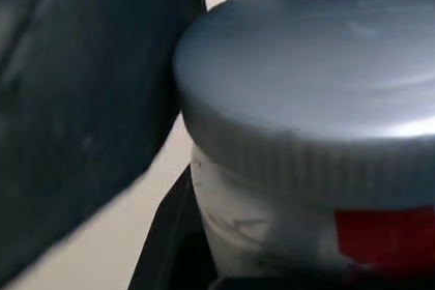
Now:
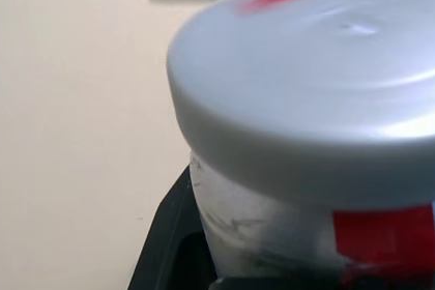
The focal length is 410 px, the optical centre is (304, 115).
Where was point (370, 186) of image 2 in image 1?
on the gripper
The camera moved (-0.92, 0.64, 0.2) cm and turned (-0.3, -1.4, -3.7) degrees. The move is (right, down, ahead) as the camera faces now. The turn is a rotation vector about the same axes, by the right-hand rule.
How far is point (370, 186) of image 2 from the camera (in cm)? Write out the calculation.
In image 1: it moves with the camera, so can't triangulate
Estimated depth ~ 5.8 cm
